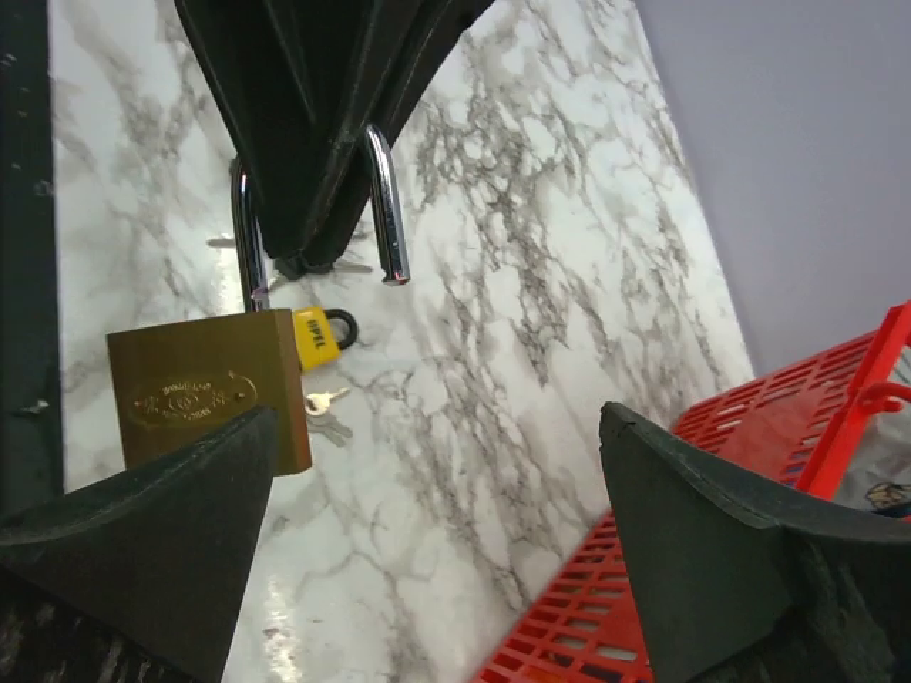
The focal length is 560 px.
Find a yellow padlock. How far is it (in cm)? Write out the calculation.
Pixel: (318, 345)
Edges: (322, 309), (332, 361)
Span in pixels = sqrt((332 - 322)^2 + (361 - 309)^2) = 53 px
Physical span: about 4.0 cm
Depth = focal length * physical span / span in pixels = 560 * 4.0 / 53 = 42.3 cm
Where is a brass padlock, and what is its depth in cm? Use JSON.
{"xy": [185, 376], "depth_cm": 15.7}
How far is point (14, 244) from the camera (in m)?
0.366
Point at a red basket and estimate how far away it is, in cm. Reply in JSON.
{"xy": [792, 426], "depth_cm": 40.4}
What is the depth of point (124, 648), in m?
0.082
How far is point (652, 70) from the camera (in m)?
0.784
